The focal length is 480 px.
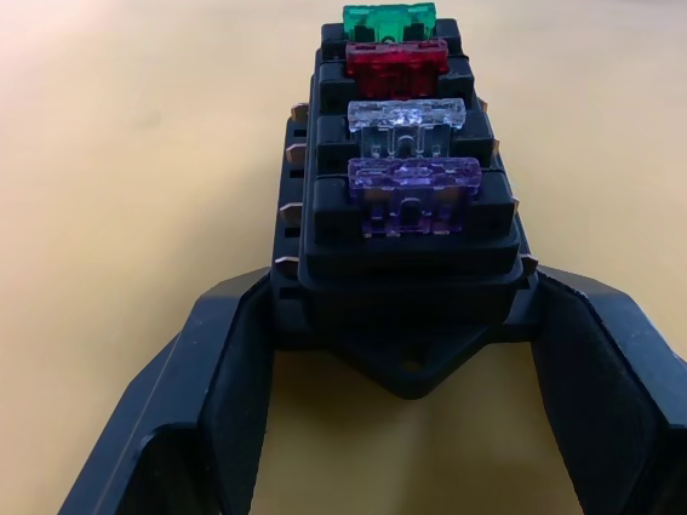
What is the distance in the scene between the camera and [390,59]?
0.329 ft

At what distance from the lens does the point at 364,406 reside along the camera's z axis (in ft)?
0.30

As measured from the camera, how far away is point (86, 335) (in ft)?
0.33

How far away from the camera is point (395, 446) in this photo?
87mm

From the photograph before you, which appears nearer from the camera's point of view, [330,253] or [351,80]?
[330,253]

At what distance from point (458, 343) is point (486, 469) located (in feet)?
0.07

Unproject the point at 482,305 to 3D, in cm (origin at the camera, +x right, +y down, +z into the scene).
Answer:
(2.3, 0.8, 8.0)

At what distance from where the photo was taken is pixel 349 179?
0.242 feet

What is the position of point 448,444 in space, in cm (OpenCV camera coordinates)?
(1.9, 3.4, 8.6)

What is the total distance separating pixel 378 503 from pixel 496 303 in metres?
0.04

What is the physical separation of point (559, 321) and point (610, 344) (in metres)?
0.02

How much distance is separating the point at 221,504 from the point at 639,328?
6.1 cm

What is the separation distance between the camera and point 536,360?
9.2cm

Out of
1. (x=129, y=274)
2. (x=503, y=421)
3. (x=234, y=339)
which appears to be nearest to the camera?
(x=234, y=339)

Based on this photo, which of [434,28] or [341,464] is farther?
[434,28]

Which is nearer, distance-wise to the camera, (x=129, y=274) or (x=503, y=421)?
(x=503, y=421)

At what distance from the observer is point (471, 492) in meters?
0.08

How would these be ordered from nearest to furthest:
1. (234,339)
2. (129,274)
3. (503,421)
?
(234,339), (503,421), (129,274)

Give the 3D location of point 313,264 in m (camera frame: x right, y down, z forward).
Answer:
(-0.005, 0.001, 0.076)

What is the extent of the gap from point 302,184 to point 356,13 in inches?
1.67

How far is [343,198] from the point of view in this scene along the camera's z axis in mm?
75

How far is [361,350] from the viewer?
0.08 meters
